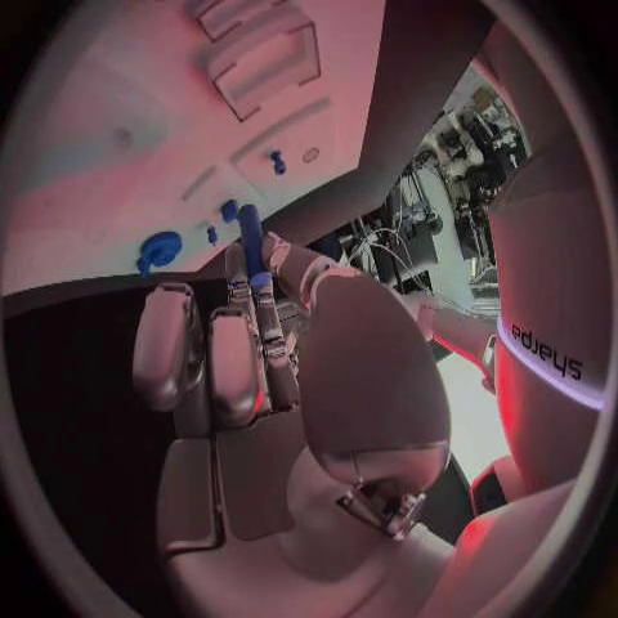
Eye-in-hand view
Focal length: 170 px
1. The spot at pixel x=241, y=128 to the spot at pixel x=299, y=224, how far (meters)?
roughly 0.322 meters
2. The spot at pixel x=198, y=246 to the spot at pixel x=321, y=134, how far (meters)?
roughly 0.244 meters
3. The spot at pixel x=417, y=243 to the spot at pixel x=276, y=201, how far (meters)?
roughly 1.490 meters
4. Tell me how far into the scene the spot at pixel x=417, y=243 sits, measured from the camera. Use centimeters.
Close to 129.6 centimeters.
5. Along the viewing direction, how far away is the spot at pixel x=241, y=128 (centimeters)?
It's 11.7 centimeters away.
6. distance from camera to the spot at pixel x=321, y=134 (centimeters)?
16.5 centimeters from the camera.
